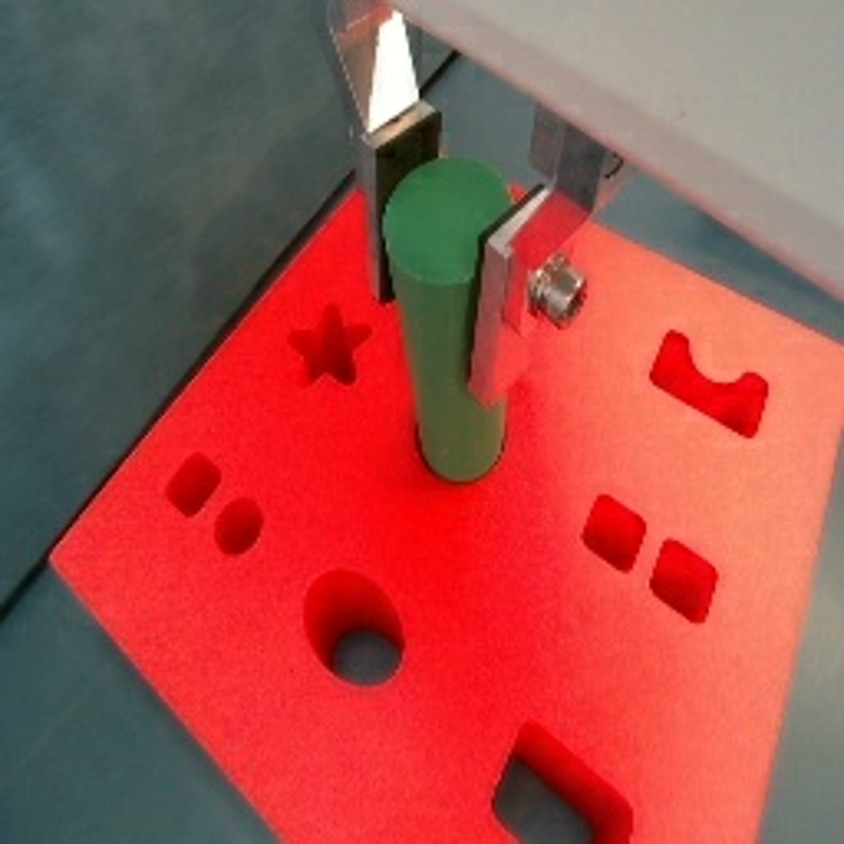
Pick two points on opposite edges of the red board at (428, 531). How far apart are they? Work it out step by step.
Real size ~ 24.8 cm
Opposite edges: (121, 470), (803, 607)
Size in pixels = sqrt((803 - 121)**2 + (607 - 470)**2) = 696 px
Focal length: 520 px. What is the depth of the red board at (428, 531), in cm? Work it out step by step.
Depth = focal length * real size / size in pixels = 520 * 24.8 / 696 = 18.5 cm
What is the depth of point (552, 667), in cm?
16.4
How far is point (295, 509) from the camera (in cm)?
19.3
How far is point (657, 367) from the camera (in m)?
0.23
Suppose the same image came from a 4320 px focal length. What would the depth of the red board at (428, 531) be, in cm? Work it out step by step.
Depth = focal length * real size / size in pixels = 4320 * 24.8 / 696 = 153.9 cm
